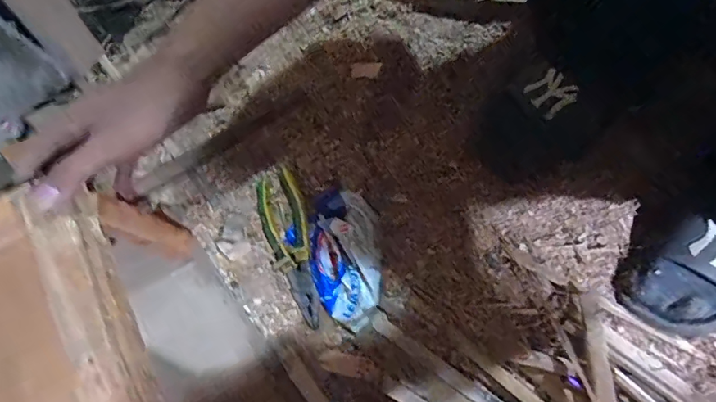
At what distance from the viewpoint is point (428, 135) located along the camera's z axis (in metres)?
0.555

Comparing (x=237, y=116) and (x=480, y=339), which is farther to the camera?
(x=237, y=116)

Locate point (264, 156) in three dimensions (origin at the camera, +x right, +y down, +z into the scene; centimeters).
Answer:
(-11.0, -5.3, 55.3)

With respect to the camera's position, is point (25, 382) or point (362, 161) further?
point (362, 161)

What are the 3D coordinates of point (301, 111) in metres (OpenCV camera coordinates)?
(-0.066, -0.107, 0.559)

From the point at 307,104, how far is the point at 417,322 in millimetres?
282

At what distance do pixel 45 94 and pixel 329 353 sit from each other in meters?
0.450

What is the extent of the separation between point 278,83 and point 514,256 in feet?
1.134

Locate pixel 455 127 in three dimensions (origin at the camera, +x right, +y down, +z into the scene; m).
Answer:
(0.118, -0.089, 0.559)

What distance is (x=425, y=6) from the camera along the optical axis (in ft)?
1.906

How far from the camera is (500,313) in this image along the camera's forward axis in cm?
48.9

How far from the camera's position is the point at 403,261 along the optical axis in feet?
1.644

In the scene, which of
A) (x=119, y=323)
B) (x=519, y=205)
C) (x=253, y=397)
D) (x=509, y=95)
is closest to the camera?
(x=119, y=323)

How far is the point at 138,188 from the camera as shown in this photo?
518mm

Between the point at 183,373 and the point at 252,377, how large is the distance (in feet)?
0.218

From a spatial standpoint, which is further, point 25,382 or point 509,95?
point 509,95

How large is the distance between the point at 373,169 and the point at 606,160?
0.275m

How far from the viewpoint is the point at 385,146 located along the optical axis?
546 mm

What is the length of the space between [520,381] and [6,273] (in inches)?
17.62

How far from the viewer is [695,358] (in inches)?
18.24

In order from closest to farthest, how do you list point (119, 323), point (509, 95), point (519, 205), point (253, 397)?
1. point (119, 323)
2. point (253, 397)
3. point (519, 205)
4. point (509, 95)

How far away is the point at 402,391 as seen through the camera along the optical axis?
464 mm

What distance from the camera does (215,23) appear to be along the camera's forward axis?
1.092ft
